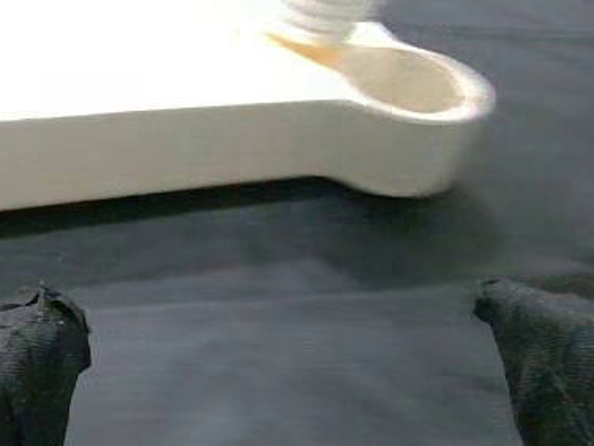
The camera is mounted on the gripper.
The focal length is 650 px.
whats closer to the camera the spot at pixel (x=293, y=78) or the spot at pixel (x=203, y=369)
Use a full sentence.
In the comparison between the spot at pixel (x=293, y=78) and the spot at pixel (x=203, y=369), the closer to the camera is the spot at pixel (x=203, y=369).
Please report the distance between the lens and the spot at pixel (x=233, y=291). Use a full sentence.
The image puts the spot at pixel (x=233, y=291) at a depth of 0.203m.
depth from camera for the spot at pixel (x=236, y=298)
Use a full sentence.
From the lens, the spot at pixel (x=236, y=298) is about 0.201m away.
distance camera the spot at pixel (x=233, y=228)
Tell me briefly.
The spot at pixel (x=233, y=228) sits 0.224m from the camera.
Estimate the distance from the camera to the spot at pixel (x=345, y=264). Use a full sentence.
The range from the camera to the spot at pixel (x=345, y=264) is 0.222m.
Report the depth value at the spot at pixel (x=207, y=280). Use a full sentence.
The image puts the spot at pixel (x=207, y=280) at a depth of 0.204m.
